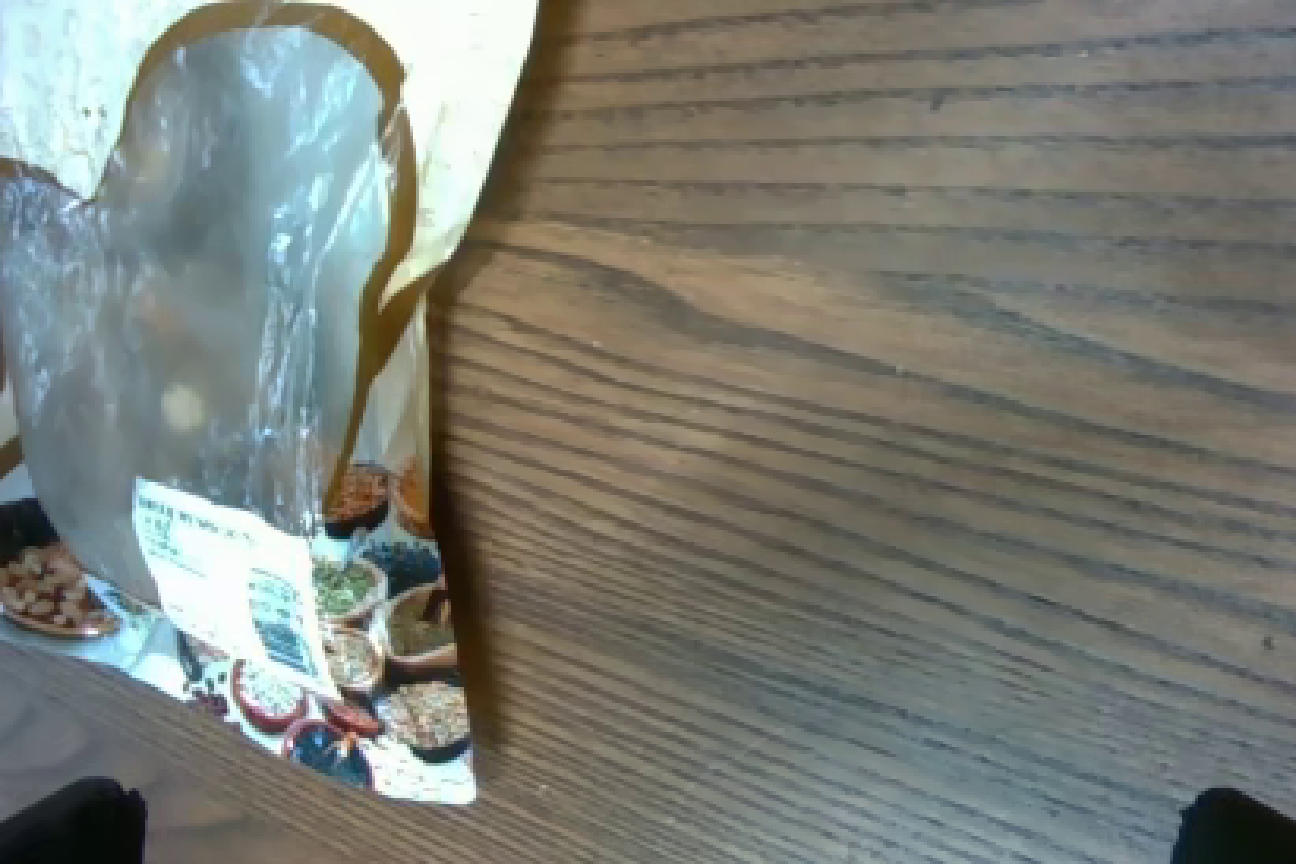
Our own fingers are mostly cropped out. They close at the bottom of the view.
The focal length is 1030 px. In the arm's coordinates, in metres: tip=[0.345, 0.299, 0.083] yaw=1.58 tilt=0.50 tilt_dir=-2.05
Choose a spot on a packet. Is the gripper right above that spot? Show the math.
Packet: at (256, 55)
Spot straight below the gripper: (916, 572)
Gap right in the image ≈ -0.114 m
Gap up in the image ≈ 0.088 m
Image right, in the arm's axes = (cos(yaw), sin(yaw)) = (cos(1.58), sin(1.58)) = (-0.009, 1.000)
Image up, in the arm's axes = (-sin(yaw), cos(yaw)) = (-1.000, -0.009)
Move = gap right · image right + gap up · image up = -0.114 · (-0.009, 1.000) + 0.088 · (-1.000, -0.009) = (-0.087, -0.115) m
New position = tip + move = (0.345, 0.299) + (-0.087, -0.115) = (0.258, 0.184) m
Distance to move = √((-0.087)² + (-0.115)²) = 0.144 m
Lined up (within 0.02 m)? 0.144 ≥ 0.02, so no
